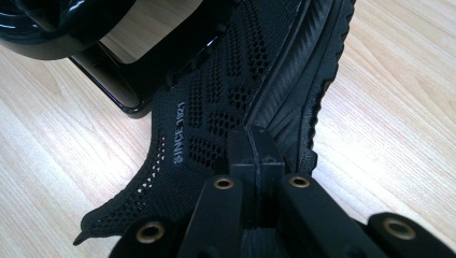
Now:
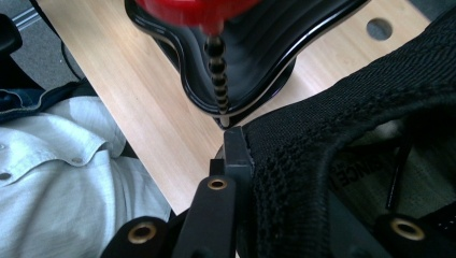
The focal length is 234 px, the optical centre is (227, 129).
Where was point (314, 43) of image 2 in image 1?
out of view
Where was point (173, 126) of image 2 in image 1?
[28, 128]
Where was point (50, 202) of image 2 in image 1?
out of view
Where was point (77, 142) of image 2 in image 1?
out of view
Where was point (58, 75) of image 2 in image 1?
out of view
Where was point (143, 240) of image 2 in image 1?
on the gripper
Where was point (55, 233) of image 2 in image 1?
out of view
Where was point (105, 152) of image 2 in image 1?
out of view
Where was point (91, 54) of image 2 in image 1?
out of view
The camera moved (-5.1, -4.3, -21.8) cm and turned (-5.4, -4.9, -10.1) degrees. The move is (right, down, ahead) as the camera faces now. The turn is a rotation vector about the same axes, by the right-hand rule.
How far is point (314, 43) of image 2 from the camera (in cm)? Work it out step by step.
Same point in image 1: out of view, so can't triangulate
Estimated depth ≈ 45.2 cm
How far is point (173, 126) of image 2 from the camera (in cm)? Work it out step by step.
Same point in image 1: (28, 128)
Lens distortion: small
Without the rotation = (28, 128) rotated by (5.4, 4.9, 10.1) degrees = (63, 75)
Shift in x = 63 - 173 = -110 px
Pixels from centre = 63 - 227 = -164 px
Depth = (focal length * move right - pixels from centre * move ahead) / shift = (234 * (-5.1) - (-164) * (-21.8)) / (-110) = (-1193.4 - 3575.2) / (-110) = -4768.6 / (-110) = 43.4 cm
